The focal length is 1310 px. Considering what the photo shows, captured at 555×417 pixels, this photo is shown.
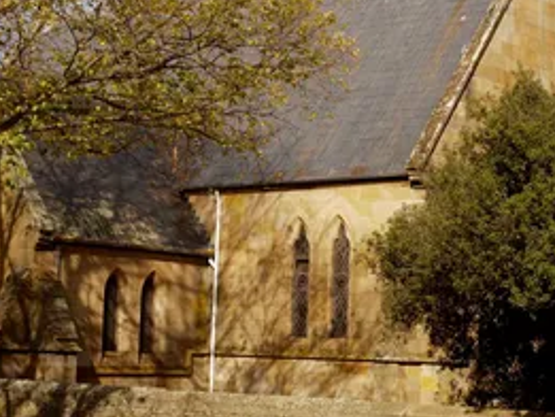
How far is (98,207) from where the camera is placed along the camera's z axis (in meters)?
30.4

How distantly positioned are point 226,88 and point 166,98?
792 mm

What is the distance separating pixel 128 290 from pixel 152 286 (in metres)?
0.76

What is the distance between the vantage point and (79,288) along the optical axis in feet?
95.4

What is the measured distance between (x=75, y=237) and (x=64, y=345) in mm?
3145

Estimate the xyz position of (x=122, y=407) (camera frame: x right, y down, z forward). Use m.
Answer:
(-2.56, 3.29, 21.58)

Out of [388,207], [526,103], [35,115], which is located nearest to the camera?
[35,115]

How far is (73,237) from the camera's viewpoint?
28.7 m

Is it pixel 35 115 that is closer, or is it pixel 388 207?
pixel 35 115

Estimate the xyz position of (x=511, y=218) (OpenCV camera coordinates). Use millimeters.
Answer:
(3309, 135, 18471)

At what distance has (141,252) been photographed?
3024cm

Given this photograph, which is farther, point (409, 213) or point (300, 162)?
point (300, 162)

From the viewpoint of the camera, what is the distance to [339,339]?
28.8 m

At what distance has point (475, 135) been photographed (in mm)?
20464

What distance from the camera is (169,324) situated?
31.1 m

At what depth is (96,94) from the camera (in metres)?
16.6

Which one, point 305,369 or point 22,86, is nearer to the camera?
point 22,86

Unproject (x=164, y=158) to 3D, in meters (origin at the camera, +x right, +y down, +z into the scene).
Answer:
(-2.85, -1.26, 33.11)

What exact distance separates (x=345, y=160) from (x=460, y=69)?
3.21 meters

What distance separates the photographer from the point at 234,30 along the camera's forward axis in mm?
16846

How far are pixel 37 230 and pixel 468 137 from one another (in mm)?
11174

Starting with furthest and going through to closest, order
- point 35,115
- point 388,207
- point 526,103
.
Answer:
point 388,207 > point 526,103 > point 35,115

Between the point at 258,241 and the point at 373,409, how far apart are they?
1142 centimetres
